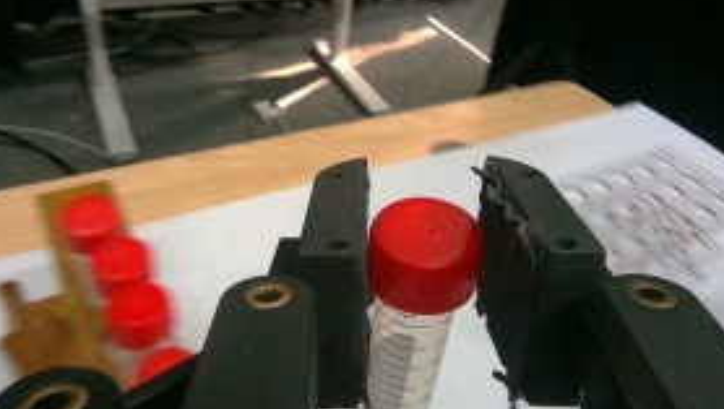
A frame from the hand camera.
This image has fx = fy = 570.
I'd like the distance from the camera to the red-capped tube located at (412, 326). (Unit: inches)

Seen from the camera, the red-capped tube located at (412, 326) lies at a depth of 3.8 inches.

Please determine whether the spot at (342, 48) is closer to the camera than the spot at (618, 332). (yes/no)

no

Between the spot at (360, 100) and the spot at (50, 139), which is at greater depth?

Depth comparison of the spot at (360, 100) and the spot at (50, 139): the farther is the spot at (360, 100).

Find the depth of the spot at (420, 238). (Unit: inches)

The camera sees the spot at (420, 238) at a depth of 3.7 inches.

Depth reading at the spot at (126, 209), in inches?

The estimated depth of the spot at (126, 209) from the camera is 17.0 inches.

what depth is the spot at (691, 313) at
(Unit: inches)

The distance from the camera to the spot at (691, 313) comes out to 2.6 inches.

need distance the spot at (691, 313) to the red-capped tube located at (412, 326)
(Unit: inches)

The 3D distance between the spot at (691, 313) and the red-capped tube located at (412, 326) comes to 1.7 inches.

